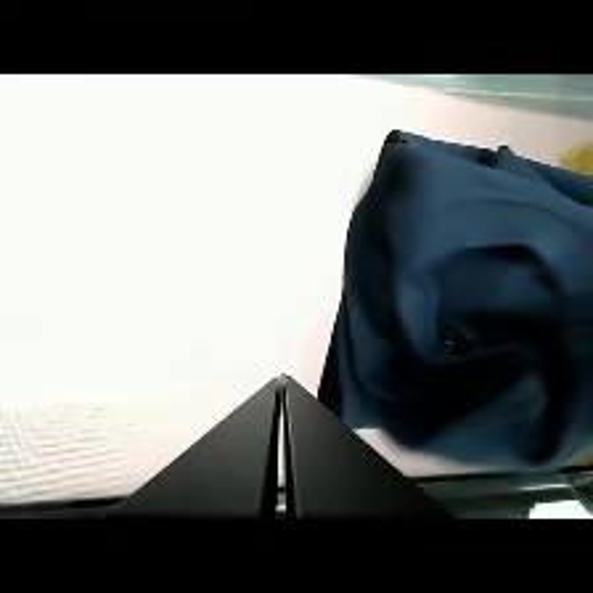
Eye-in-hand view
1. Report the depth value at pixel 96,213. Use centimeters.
29.7
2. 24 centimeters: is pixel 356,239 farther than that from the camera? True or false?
True
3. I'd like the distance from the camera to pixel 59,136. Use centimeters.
28.3
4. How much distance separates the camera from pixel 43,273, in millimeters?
298
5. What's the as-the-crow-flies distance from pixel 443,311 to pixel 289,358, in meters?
0.095
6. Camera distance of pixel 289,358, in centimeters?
35.0
